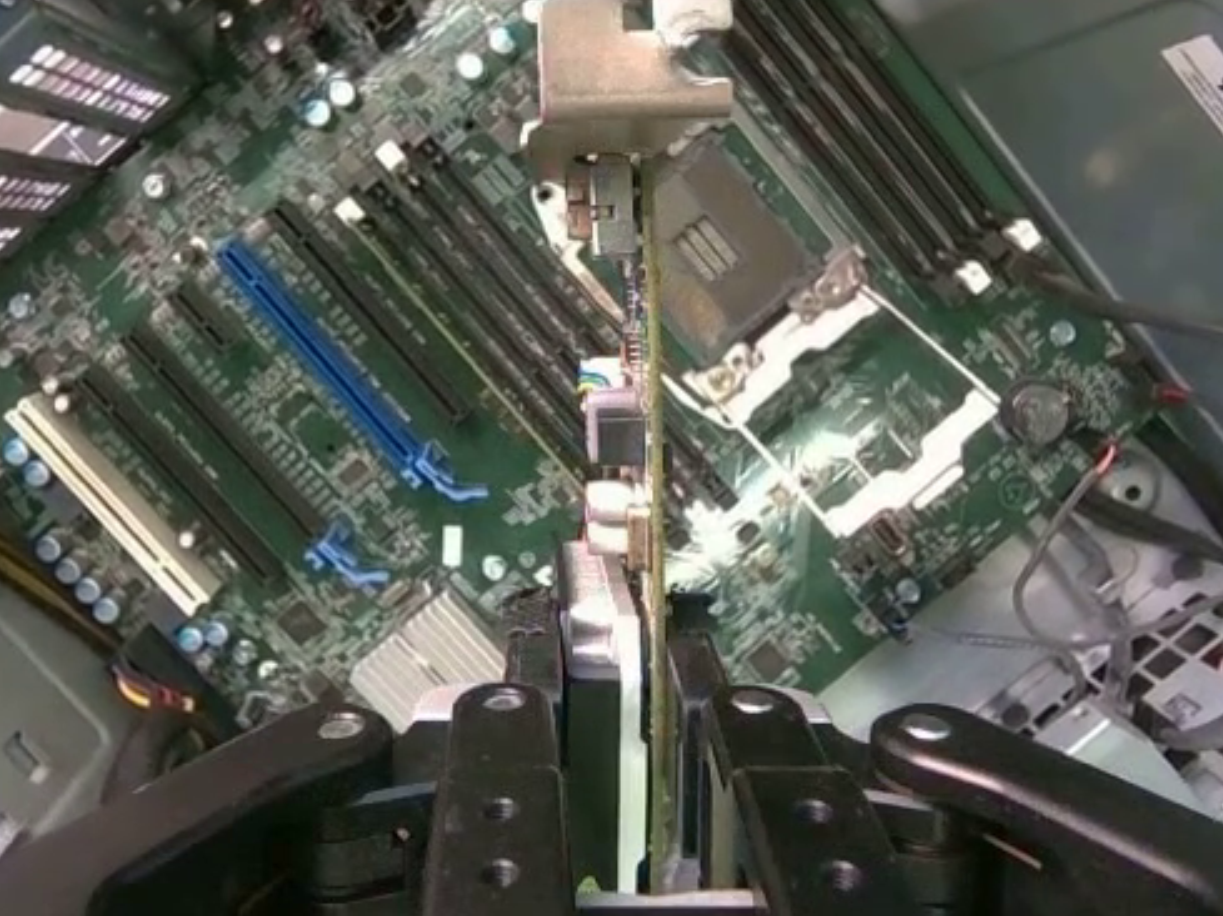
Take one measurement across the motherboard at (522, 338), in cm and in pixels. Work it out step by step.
Real size ≈ 30.7 cm
Opposite edges: (171, 635), (890, 28)
Size in the image = √((890 − 171)² + (635 − 28)²) = 941 px
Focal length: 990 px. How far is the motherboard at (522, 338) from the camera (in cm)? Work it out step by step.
Distance from the camera = focal length × real size ÷ size in the image = 990 × 30.7 ÷ 941 = 32.3 cm
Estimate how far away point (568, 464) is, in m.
0.305
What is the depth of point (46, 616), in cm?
31.4
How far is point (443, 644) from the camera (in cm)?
32.3
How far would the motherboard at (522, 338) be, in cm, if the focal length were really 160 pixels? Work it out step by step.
Distance from the camera = focal length × real size ÷ size in the image = 160 × 30.7 ÷ 941 = 5.2 cm
